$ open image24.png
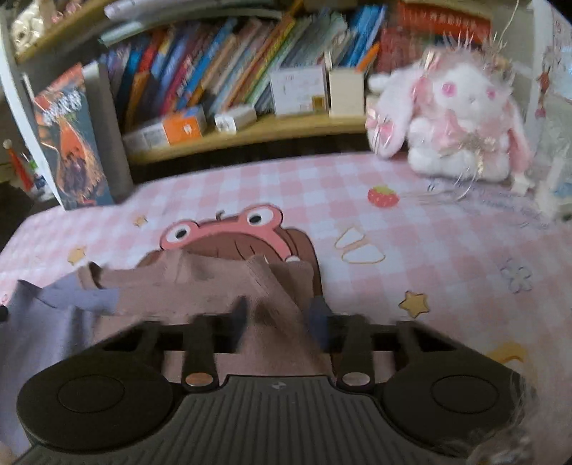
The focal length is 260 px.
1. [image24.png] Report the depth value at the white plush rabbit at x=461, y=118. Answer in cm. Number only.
23.7
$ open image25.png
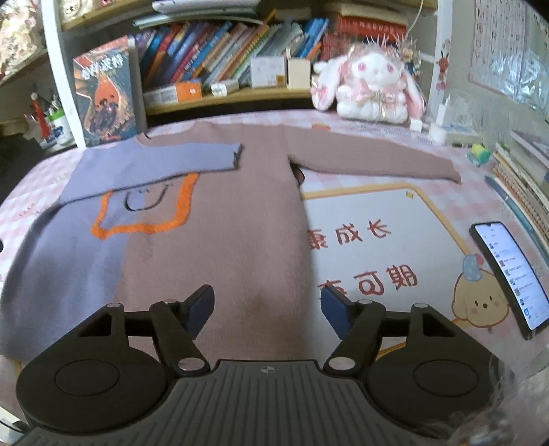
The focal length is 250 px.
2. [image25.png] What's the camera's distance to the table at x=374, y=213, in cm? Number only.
27.5
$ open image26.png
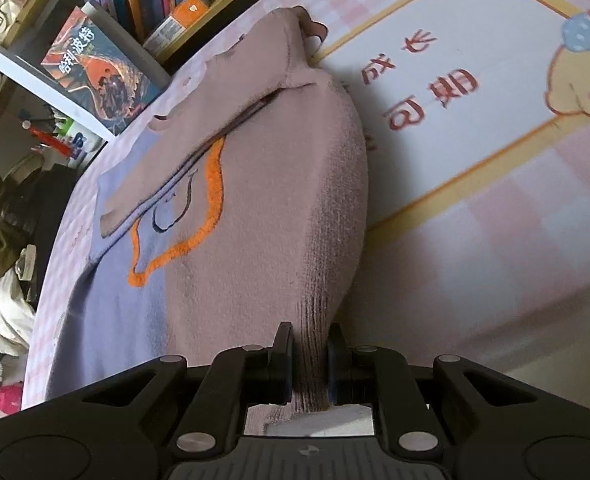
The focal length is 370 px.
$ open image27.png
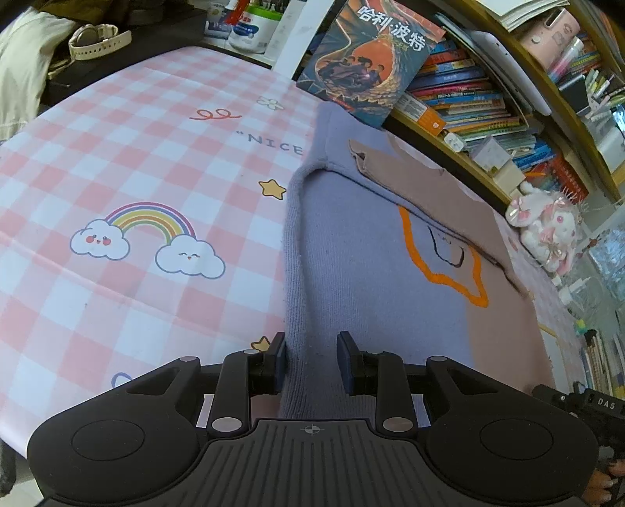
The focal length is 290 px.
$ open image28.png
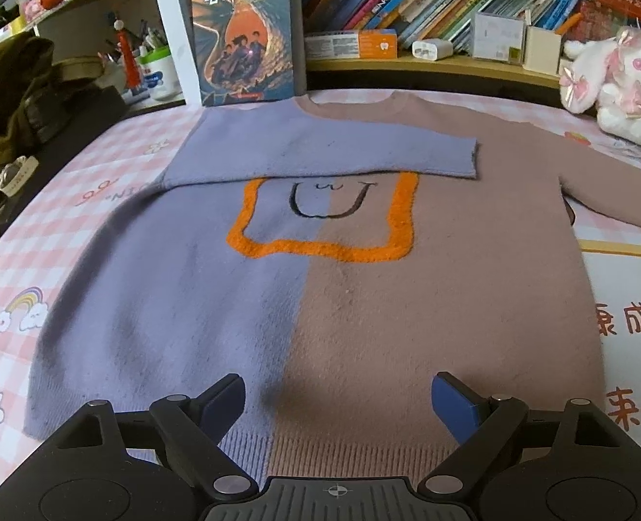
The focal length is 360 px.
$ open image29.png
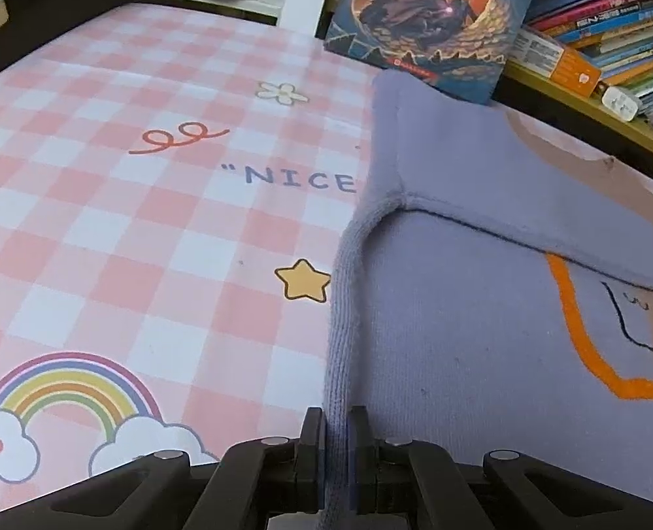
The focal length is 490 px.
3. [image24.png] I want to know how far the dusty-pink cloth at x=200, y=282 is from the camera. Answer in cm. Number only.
19.6
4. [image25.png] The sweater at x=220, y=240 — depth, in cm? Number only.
24.6
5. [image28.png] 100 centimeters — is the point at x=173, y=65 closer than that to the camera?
yes
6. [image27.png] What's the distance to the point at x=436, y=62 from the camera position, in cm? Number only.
44.6
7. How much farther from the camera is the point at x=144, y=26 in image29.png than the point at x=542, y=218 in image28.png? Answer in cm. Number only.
16.0
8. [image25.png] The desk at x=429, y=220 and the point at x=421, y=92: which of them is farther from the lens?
point at x=421, y=92
